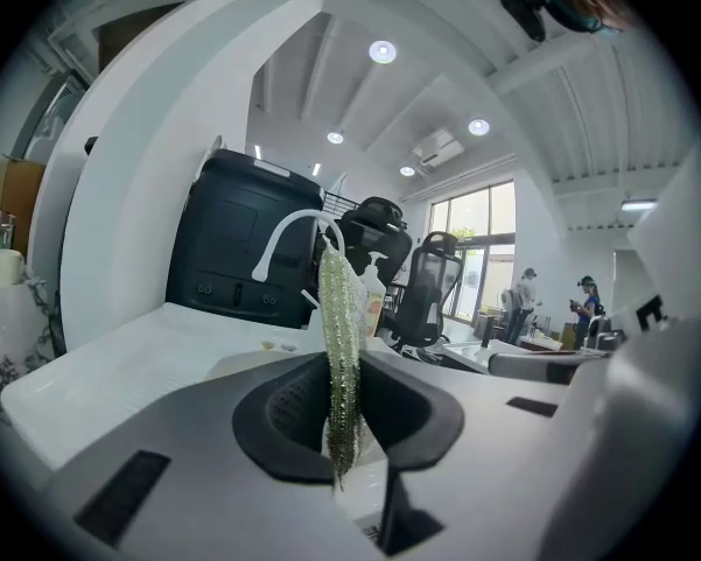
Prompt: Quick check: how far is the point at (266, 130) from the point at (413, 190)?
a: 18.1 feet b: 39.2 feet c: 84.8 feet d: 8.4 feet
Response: a

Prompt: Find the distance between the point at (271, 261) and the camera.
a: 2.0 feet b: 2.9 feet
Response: a

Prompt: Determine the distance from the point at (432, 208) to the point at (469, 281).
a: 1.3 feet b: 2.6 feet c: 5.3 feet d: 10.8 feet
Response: d

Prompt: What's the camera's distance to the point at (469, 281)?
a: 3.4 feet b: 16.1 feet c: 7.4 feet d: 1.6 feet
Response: b

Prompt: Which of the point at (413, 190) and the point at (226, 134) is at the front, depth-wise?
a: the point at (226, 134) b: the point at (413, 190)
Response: a

